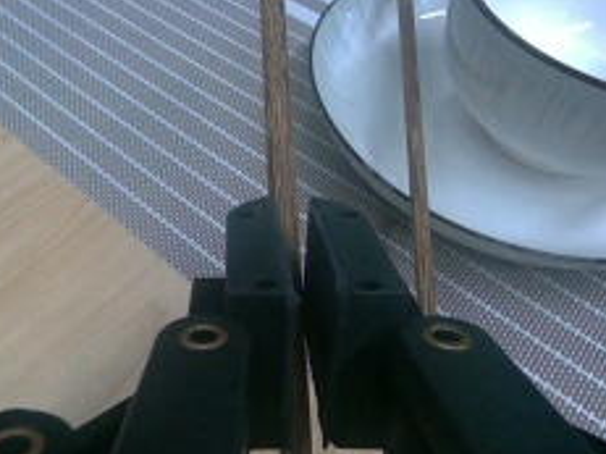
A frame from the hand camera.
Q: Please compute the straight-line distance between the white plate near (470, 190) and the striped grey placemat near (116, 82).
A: approximately 6.5in
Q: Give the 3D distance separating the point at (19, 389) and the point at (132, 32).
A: approximately 7.4in
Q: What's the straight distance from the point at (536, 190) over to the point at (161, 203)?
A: approximately 5.8in
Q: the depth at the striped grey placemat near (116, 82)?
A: approximately 10.3in
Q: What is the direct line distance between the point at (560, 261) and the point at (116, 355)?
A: approximately 5.8in
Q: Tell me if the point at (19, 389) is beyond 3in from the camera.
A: yep
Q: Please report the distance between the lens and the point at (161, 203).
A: approximately 8.8in
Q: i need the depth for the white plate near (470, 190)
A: approximately 9.1in
